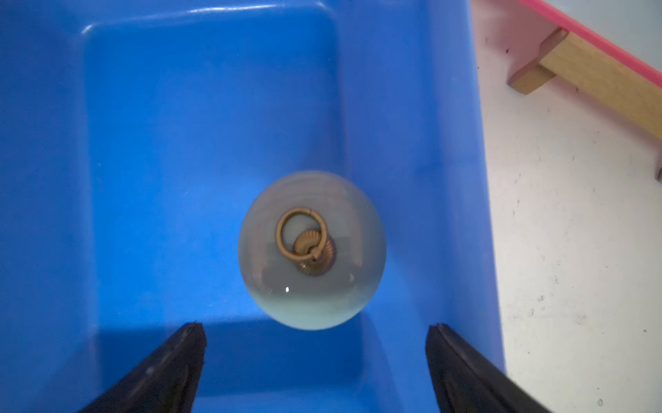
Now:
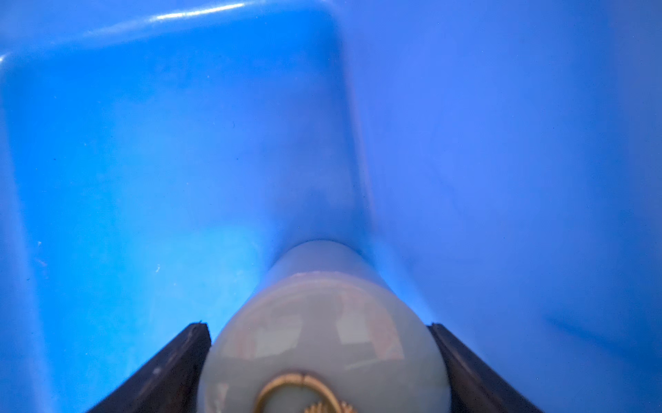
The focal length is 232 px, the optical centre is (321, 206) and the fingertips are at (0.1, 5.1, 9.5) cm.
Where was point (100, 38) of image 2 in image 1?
[157, 22]
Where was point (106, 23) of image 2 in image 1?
[165, 11]
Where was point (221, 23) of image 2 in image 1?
[250, 18]
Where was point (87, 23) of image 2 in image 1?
[150, 10]
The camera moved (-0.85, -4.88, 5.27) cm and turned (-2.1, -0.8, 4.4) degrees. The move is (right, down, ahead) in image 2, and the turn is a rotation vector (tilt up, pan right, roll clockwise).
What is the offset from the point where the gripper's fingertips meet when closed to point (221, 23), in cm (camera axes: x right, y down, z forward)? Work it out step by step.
Match in image 1: (250, 18)
Lens distortion: small, but non-square pixels can throw off triangulation
Depth ≈ 15.4 cm
Right of the camera ≈ -6.6 cm
Down from the camera ≈ -11.3 cm
From the fingertips = (right, down, depth) - fingertips = (-6.6, -11.3, 15.4) - (0.1, 5.1, 9.5) = (-6.7, -16.4, 5.9) cm
Between the fingers? no
